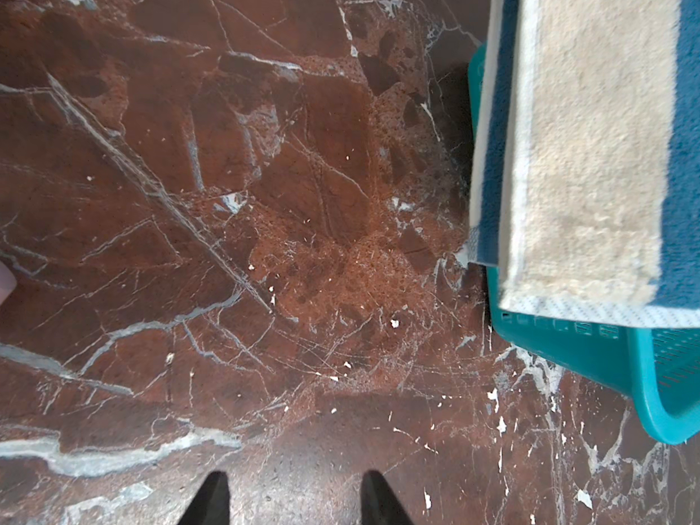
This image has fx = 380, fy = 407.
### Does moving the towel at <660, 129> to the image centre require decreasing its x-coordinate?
Yes

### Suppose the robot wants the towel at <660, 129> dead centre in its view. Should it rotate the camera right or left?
Right

